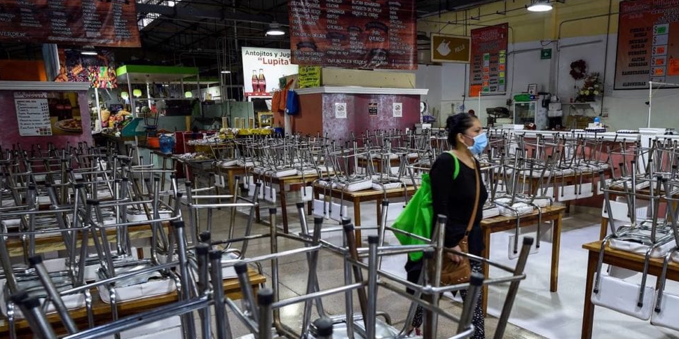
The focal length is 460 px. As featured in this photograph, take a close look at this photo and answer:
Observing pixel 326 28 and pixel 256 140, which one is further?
pixel 256 140

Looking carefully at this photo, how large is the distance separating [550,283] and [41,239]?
11.9 feet

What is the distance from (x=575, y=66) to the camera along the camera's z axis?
11.0 metres

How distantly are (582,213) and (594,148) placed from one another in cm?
91

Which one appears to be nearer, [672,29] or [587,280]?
[587,280]

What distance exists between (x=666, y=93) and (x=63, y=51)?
16.2 m

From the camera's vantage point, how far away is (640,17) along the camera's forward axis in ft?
29.8

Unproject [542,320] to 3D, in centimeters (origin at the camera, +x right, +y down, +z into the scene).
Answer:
(139, 103, 310)

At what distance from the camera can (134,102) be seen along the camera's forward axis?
14.4 meters

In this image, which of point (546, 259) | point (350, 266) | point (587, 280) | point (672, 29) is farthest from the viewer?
point (672, 29)

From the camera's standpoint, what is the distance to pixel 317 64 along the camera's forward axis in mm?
6196

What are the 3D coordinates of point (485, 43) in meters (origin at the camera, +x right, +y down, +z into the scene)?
(3.80, -3.27, 11.89)

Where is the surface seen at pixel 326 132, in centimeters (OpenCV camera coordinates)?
(-23, -65, 806)

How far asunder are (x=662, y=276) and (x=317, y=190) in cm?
308

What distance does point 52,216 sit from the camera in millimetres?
3130

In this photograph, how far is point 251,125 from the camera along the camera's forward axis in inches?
413

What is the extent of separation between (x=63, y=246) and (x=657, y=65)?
10593mm

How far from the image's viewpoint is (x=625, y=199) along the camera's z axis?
14.7ft

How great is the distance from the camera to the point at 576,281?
378 cm

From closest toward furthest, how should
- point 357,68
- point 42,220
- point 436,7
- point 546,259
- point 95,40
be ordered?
point 42,220 → point 546,259 → point 95,40 → point 357,68 → point 436,7

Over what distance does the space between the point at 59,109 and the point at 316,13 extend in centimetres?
398

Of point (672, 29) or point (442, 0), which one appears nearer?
point (672, 29)

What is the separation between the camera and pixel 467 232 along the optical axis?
2497 millimetres
